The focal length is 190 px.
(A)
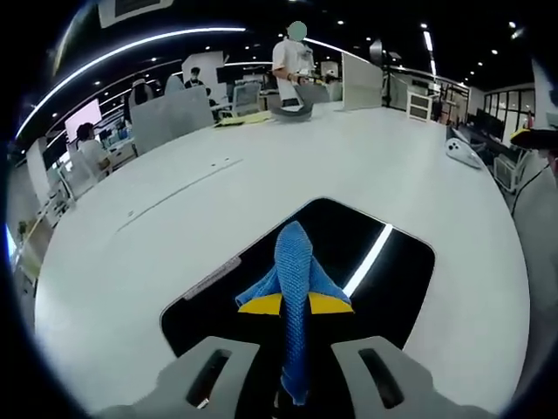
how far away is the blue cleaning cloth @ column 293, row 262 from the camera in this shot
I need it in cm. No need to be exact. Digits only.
12

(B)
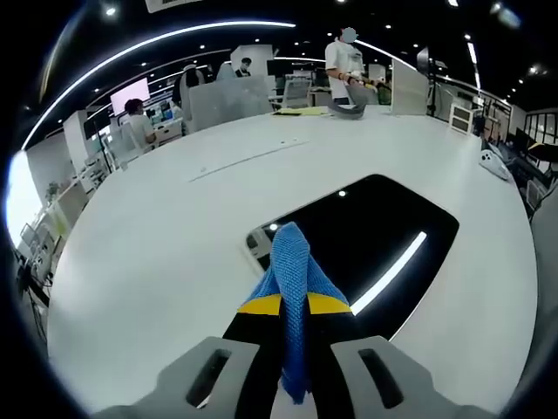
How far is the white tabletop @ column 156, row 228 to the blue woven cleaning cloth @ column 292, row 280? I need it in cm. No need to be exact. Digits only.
22

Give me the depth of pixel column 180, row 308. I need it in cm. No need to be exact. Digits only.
13

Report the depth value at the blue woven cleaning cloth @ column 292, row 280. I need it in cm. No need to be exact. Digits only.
11

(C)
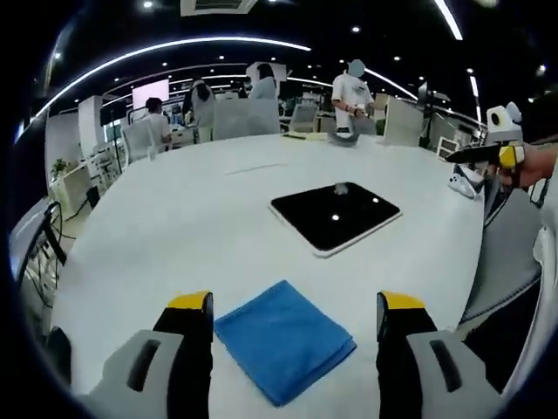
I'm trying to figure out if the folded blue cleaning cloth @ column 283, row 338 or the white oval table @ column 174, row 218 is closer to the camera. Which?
folded blue cleaning cloth

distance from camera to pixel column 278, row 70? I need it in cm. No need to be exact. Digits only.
469

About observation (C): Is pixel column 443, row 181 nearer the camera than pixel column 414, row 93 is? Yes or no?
yes

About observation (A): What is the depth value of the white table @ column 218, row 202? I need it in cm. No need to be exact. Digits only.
24

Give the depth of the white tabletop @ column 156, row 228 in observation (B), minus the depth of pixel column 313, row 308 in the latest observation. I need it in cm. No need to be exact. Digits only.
5

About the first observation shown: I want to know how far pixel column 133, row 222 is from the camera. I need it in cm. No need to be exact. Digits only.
22

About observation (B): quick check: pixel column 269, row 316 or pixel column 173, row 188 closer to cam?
pixel column 269, row 316

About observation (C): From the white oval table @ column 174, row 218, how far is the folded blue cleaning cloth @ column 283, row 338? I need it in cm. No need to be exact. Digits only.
29

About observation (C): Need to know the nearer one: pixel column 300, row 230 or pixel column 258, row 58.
pixel column 300, row 230

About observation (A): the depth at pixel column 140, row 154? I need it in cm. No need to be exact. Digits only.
67

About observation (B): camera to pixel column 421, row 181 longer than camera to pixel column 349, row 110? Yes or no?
no

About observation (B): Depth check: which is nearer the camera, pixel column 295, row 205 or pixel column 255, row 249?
pixel column 255, row 249

